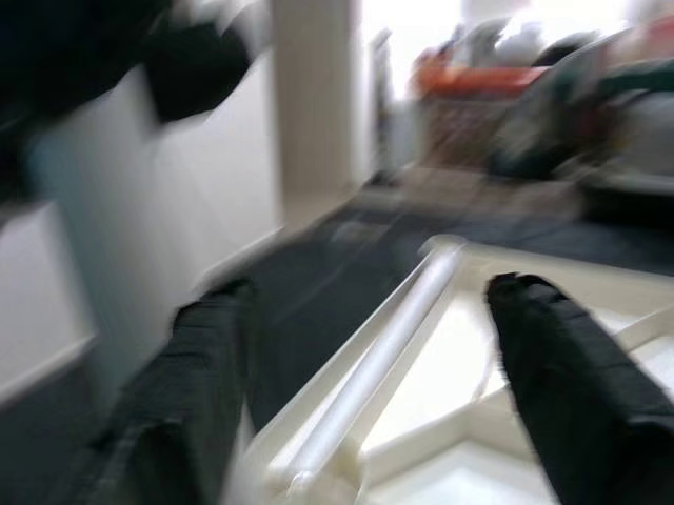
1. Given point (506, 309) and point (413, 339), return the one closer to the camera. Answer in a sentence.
Point (506, 309) is closer to the camera.
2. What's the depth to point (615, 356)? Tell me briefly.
6.8cm, roughly.
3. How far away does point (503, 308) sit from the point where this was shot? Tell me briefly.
Estimated at 9.1cm.
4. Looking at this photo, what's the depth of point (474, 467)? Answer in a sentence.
The depth is 29.6cm.
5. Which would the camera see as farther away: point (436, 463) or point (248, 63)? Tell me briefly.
Point (436, 463), I'd say.
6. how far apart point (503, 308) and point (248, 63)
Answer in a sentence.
They're about 9.9cm apart.
